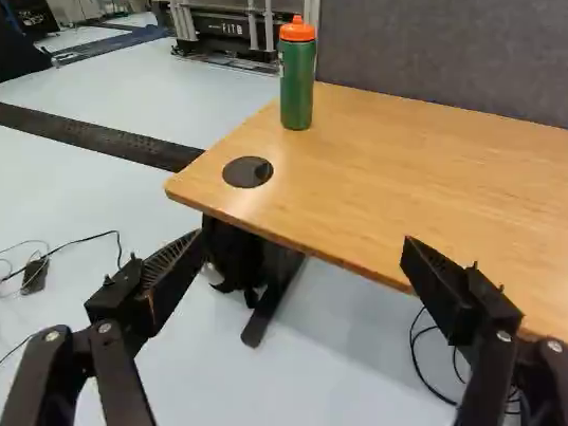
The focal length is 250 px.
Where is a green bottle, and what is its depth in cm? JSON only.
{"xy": [298, 86], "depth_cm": 52.5}
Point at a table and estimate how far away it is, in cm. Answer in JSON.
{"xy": [408, 172], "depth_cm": 49.2}
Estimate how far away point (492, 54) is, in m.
0.637
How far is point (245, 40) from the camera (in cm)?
280.2
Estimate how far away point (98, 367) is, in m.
0.088
